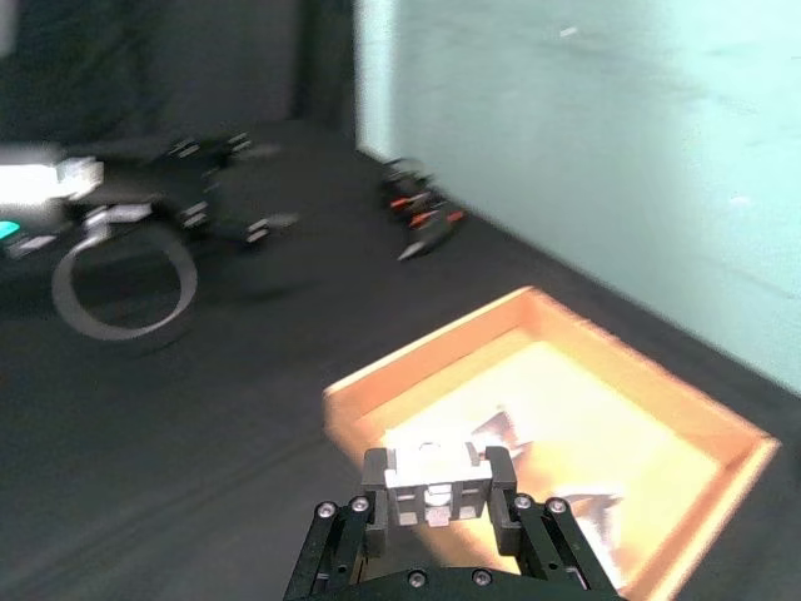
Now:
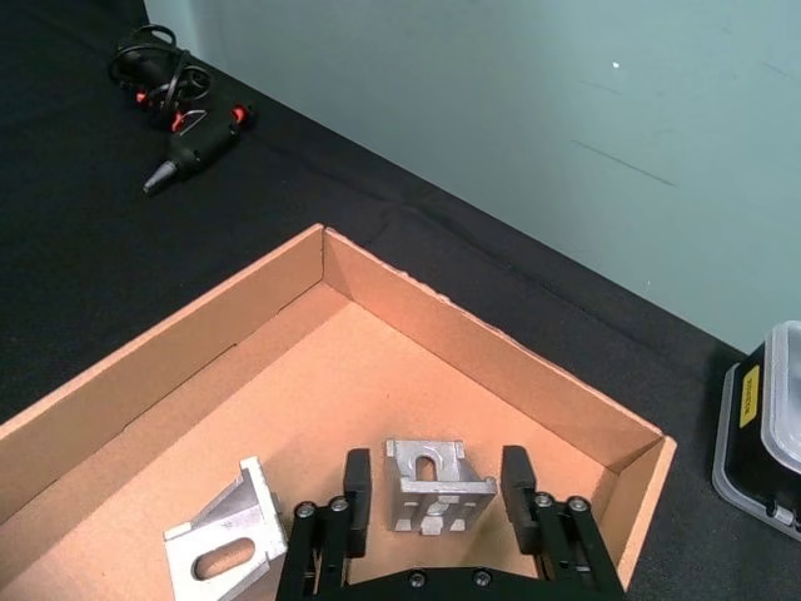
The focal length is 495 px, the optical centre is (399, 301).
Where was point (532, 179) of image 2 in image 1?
[659, 284]
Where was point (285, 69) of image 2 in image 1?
[452, 184]
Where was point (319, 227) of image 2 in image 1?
[526, 289]
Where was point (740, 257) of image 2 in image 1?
out of view
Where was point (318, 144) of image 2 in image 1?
[504, 241]
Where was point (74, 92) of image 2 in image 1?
[345, 195]
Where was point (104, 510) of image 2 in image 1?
[406, 427]
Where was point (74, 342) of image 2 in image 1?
[372, 340]
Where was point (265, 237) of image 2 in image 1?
[476, 296]
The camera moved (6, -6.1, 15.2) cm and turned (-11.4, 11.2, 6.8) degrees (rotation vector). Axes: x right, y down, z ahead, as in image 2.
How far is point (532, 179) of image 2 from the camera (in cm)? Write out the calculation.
In image 1: (659, 284)
Lens distortion: small
With the camera's turn undone = (659, 284) rotated by (11.4, -11.2, -6.8) degrees = (542, 164)
Shift in y = 164 - 179 = -15 px
Pixels from centre = 164 - 301 = -137 px
Depth = (focal length * move down - pixels from centre * move ahead) / shift = (495 * (-6.1) - (-137) * 15.2) / (-15) = (-3019.5 - (-2082.4)) / (-15) = -937.1 / (-15) = 62.5 cm
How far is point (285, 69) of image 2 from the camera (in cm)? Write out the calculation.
In image 1: (452, 184)
Lens distortion: small
With the camera's turn undone = (452, 184) rotated by (11.4, -11.2, -6.8) degrees = (334, 73)
Shift in x = 334 - 285 = 49 px
Pixels from centre = 334 - 399 = -65 px
Depth = (focal length * move right - pixels from centre * move ahead) / shift = (495 * 6 - (-65) * 15.2) / 49 = (2970 - (-988)) / 49 = 3958 / 49 = 80.8 cm
